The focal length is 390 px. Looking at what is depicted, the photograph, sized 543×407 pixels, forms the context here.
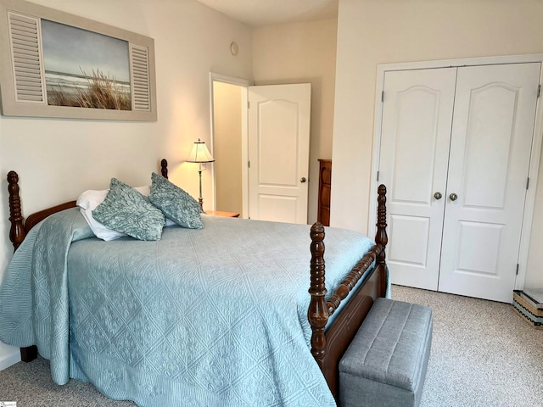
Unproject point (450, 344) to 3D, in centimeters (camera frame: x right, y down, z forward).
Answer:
(128, 101, 279)

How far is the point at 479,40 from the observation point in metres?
3.25

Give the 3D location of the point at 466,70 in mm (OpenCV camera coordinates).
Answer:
(1657, -1130, 3316)

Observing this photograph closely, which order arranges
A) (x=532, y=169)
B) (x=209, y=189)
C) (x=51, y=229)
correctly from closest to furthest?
(x=51, y=229) → (x=532, y=169) → (x=209, y=189)

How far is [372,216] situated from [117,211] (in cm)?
238

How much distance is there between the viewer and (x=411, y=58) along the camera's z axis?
3486 mm

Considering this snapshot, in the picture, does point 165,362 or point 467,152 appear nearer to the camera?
point 165,362

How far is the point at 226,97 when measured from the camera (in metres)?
5.45

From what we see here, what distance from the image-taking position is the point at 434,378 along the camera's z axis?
2.41 meters

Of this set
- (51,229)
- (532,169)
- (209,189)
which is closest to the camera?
(51,229)

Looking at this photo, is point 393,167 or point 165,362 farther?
point 393,167

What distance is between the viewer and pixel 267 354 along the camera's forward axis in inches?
67.3

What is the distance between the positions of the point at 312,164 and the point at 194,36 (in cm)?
197

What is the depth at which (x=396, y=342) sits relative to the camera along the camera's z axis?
197cm

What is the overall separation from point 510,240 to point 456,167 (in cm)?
78

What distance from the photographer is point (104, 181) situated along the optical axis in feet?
10.0

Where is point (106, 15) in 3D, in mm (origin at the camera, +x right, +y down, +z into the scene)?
(-1257, -1431, 2969)

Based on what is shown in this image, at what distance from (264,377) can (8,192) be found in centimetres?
193

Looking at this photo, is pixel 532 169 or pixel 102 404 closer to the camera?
pixel 102 404

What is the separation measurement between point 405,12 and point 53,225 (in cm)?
328

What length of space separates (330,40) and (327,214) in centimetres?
202

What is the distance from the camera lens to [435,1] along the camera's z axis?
332 cm

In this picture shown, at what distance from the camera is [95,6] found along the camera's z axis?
2.87 meters
